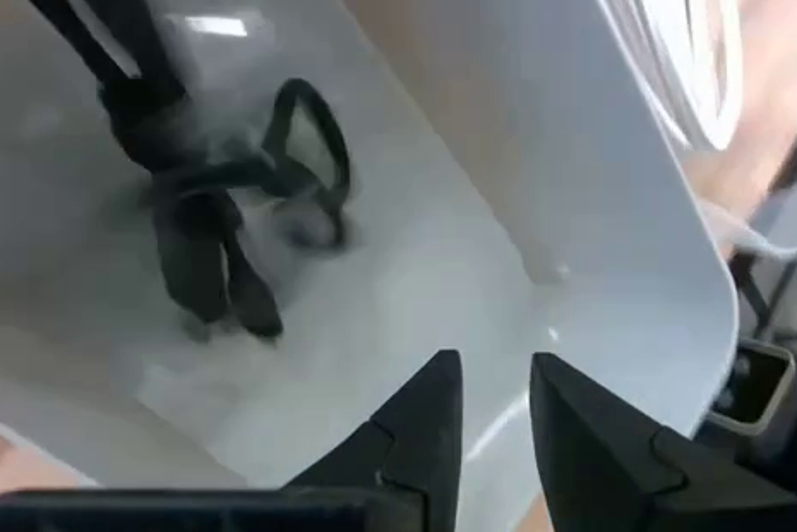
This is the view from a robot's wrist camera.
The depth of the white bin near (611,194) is 0.163 m.
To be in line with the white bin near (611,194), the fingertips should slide 0.039 m right.
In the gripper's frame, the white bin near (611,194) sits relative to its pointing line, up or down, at 0.024 m up.
